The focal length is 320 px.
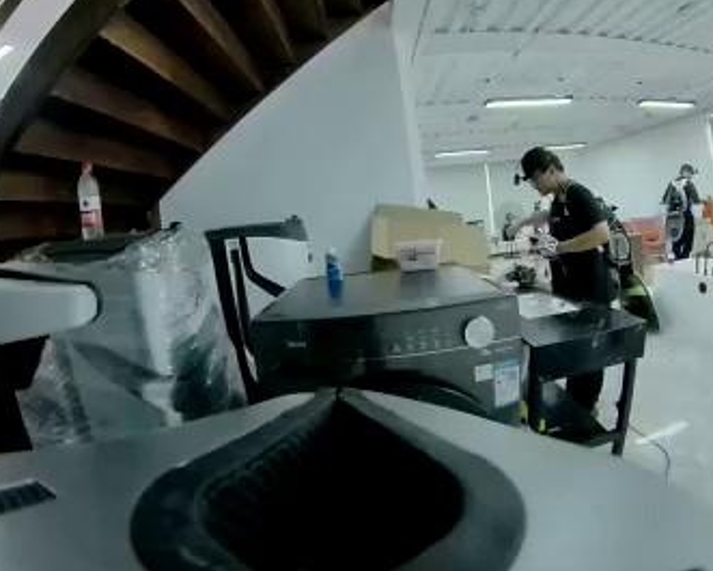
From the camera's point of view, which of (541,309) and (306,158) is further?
(306,158)

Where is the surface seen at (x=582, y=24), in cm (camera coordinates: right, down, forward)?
(211.7, -225.3, 204.2)

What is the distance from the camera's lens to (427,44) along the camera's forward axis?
2315 millimetres

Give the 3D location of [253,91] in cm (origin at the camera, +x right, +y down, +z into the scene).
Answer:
(-64.9, -120.3, 174.7)

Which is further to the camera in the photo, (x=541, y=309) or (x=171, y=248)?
(x=541, y=309)

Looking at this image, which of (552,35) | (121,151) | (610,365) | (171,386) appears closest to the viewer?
(171,386)

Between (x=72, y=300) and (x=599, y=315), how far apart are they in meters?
1.59

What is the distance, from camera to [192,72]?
51.46 inches

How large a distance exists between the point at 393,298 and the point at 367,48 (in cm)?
189.0

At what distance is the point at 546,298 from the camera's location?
1593mm

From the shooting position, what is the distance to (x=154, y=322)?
2.612 ft

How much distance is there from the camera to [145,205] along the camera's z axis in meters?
1.91

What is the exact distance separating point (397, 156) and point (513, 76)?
2.59m

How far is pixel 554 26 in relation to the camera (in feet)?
6.97

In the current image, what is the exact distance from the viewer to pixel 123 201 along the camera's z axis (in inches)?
65.60

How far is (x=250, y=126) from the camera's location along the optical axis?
1873mm

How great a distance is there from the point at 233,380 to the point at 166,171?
146.5 centimetres

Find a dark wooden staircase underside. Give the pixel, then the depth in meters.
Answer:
[205,24], 0.990 meters
